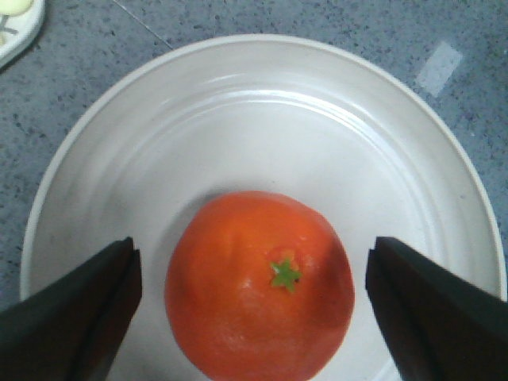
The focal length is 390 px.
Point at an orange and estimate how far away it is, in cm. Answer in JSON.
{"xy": [260, 284], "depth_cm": 12.1}
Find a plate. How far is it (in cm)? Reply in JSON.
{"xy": [262, 103], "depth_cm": 20.0}
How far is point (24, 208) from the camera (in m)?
0.170
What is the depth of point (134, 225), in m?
0.176
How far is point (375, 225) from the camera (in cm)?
19.9
